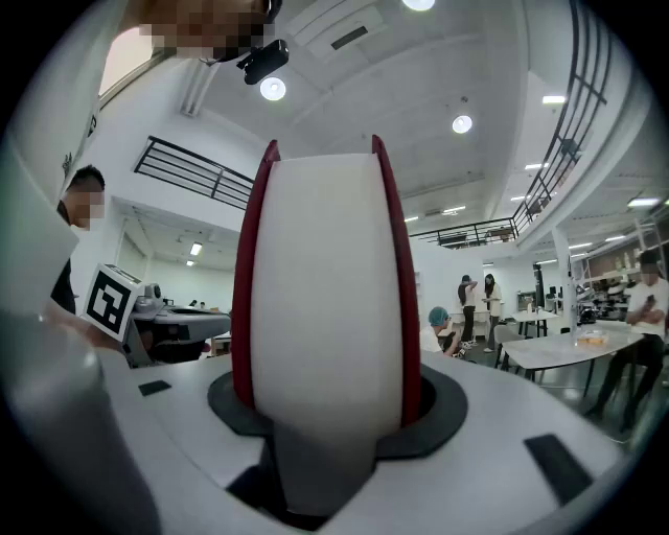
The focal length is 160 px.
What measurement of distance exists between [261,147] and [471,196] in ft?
29.709

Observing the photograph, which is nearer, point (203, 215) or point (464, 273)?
point (203, 215)

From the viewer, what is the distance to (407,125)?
357.0cm

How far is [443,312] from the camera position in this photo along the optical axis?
59.91 inches

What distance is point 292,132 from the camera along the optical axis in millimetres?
3915

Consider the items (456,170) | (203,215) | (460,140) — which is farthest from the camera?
(456,170)

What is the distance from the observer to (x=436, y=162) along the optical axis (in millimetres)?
4736

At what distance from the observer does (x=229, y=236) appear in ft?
9.652

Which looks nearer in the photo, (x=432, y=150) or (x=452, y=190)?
(x=432, y=150)

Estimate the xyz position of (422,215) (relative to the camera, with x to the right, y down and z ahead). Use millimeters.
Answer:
(4950, -2831, 8140)

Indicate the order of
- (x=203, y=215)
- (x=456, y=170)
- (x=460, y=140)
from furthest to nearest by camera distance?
(x=456, y=170) → (x=460, y=140) → (x=203, y=215)

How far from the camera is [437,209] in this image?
7.538 meters

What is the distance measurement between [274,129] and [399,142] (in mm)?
4003

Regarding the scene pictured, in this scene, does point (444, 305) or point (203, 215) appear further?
point (444, 305)

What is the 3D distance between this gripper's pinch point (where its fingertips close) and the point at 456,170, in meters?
7.786

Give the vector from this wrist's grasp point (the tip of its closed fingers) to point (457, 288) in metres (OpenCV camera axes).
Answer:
(3.285, 0.592, 3.526)

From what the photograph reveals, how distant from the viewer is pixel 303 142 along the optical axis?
14.264 feet

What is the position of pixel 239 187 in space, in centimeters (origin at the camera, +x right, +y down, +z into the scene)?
(-212.3, -171.3, 294.9)

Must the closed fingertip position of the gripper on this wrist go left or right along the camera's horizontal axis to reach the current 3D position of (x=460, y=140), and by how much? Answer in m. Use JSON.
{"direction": "right", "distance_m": 4.066}

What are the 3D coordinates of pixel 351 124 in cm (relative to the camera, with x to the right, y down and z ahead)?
(46.1, -419.1, 376.7)

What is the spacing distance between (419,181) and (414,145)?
196.7 cm

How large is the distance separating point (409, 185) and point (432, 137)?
2588mm

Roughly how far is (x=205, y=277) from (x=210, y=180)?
19.024 feet

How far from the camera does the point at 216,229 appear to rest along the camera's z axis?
2.492 meters

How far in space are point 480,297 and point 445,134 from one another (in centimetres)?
499.8

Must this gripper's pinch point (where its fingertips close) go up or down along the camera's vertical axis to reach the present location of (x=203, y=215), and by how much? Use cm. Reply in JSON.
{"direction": "up", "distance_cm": 90.7}

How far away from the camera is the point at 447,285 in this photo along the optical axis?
3765mm
